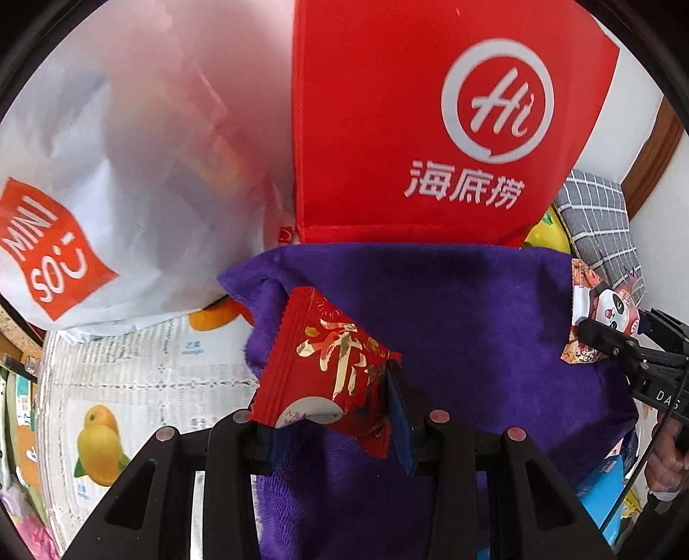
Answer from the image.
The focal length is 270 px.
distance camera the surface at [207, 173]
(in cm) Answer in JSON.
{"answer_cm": 11.3}
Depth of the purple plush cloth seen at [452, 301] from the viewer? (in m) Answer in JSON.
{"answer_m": 0.201}
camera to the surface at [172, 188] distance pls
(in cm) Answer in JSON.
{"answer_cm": 9.6}
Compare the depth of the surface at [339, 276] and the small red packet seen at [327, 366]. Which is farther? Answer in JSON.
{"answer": "surface at [339, 276]"}
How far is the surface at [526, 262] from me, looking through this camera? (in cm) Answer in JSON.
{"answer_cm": 20.8}
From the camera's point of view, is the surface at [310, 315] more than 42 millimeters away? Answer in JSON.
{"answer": true}
